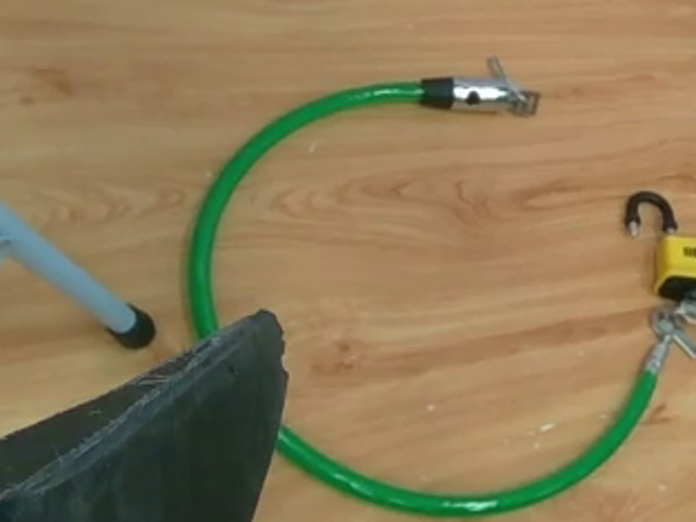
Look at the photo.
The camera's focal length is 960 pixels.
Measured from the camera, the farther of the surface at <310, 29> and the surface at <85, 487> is the surface at <310, 29>.
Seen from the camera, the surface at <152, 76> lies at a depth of 60.0 centimetres.
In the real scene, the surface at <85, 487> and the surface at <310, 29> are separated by 57.1 centimetres, point to point.
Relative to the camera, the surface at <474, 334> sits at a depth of 57.0 centimetres.
